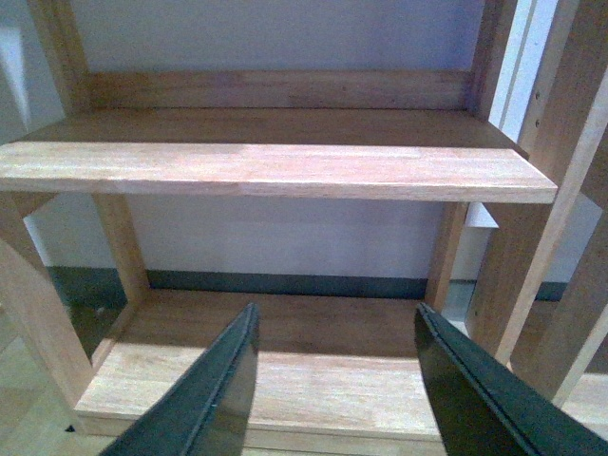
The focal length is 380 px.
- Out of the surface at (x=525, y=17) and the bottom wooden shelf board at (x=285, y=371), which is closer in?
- the surface at (x=525, y=17)
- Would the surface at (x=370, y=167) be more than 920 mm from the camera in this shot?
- no
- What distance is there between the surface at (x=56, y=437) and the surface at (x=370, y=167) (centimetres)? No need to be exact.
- roughly 71 cm
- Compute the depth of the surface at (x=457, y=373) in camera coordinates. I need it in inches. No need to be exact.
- roughly 3 in
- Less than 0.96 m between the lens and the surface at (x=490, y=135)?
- yes
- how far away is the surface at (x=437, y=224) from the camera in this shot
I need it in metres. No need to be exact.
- roughly 0.74 m
